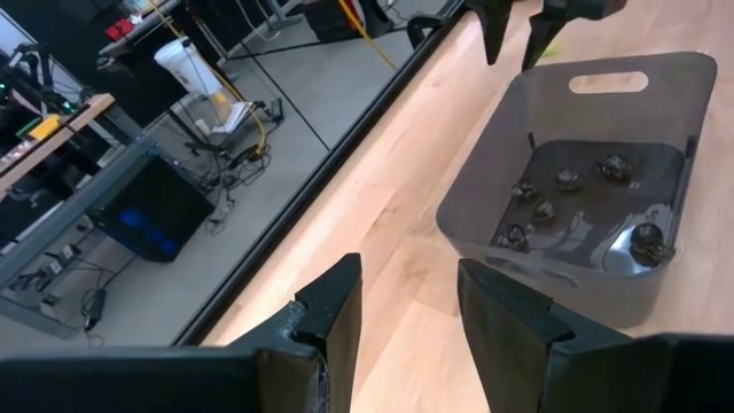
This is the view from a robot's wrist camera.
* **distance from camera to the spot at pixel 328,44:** 354.6 centimeters
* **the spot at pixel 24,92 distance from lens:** 191.5 centimeters
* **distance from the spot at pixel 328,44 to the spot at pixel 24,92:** 236.1 centimeters
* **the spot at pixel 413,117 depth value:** 52.4 centimeters
